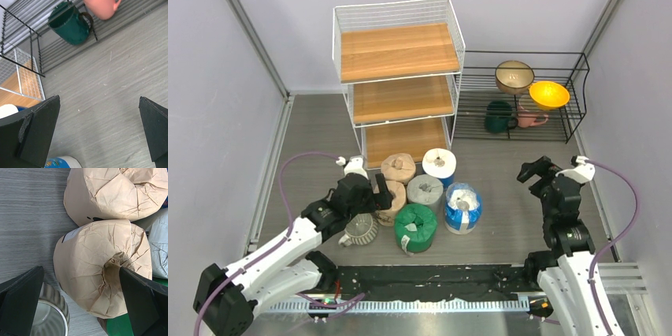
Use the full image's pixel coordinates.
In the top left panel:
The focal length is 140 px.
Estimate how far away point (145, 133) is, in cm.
12.9
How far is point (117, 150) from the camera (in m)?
0.28
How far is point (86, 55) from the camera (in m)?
0.40
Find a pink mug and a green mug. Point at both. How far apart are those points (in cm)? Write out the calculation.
Pink mug: at (102, 6), depth ≈ 34.8 cm
Green mug: at (70, 25), depth ≈ 34.5 cm
Difference across the image ≈ 9.5 cm
Depth difference = 34.8 − 34.5 = 0.3 cm
Straight-line distance = √(difference across the image² + depth difference²) = √(9.5² + 0.3²) = 9.5 cm
